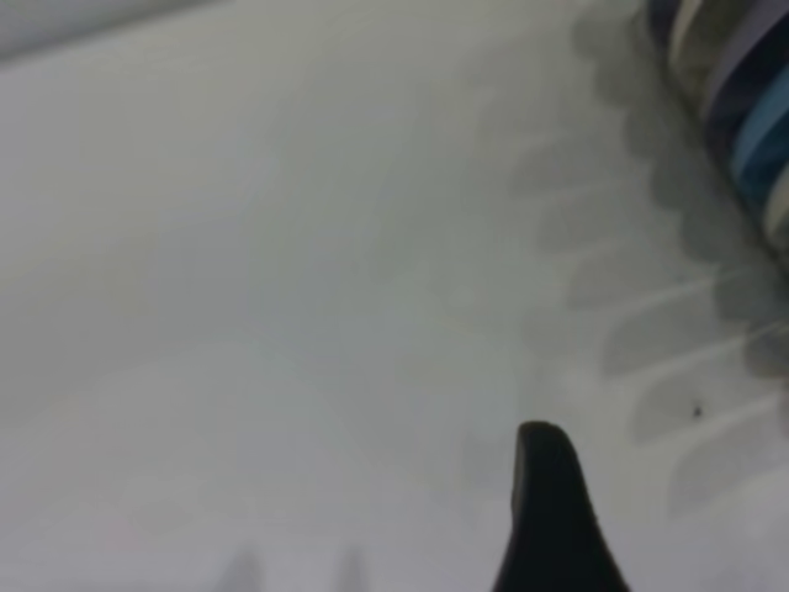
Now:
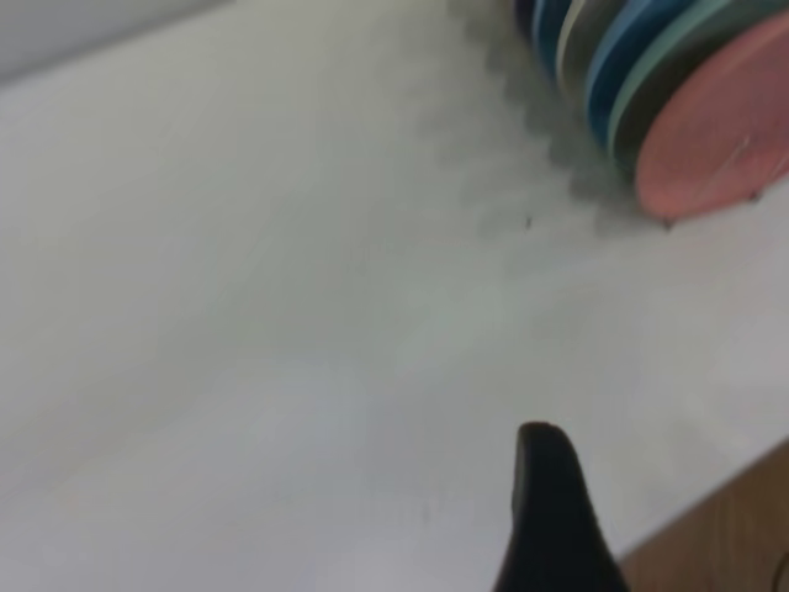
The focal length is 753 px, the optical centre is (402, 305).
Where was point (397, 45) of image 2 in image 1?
[505, 102]
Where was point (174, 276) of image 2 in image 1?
[176, 487]
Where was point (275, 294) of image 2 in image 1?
[341, 519]
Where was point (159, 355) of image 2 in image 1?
out of view
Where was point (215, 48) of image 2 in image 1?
[241, 80]
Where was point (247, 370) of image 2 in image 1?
out of view
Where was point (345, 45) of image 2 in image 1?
[434, 94]
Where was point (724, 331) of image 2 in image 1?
out of view
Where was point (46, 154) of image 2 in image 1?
out of view
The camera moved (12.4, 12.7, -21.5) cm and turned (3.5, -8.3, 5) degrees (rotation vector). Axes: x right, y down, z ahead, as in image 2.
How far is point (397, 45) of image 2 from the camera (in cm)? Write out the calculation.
Same point in image 1: (505, 102)
Lens distortion: small
With the camera's turn undone = (505, 102) rotated by (-3.5, 8.3, -5) degrees = (600, 132)
Parallax in x = 600 - 397 = 203 px
Pixels from centre = 600 - 402 = 198 px
Depth = (focal length * move right - pixels from centre * move ahead) / parallax = (753 * 12.4 - 198 * (-21.5)) / 203 = (9337.2 - (-4257)) / 203 = 13594.2 / 203 = 67.0 cm
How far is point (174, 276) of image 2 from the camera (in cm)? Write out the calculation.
Same point in image 1: (176, 487)
Lens distortion: small
With the camera's turn undone = (176, 487) rotated by (-3.5, 8.3, -5) degrees = (306, 544)
Parallax in y = 544 - 276 = 268 px
Pixels from centre = 544 - 305 = 239 px
Depth = (focal length * move down - pixels from centre * move ahead) / parallax = (753 * 12.7 - 239 * (-21.5)) / 268 = (9563.1 - (-5138.5)) / 268 = 14701.6 / 268 = 54.9 cm
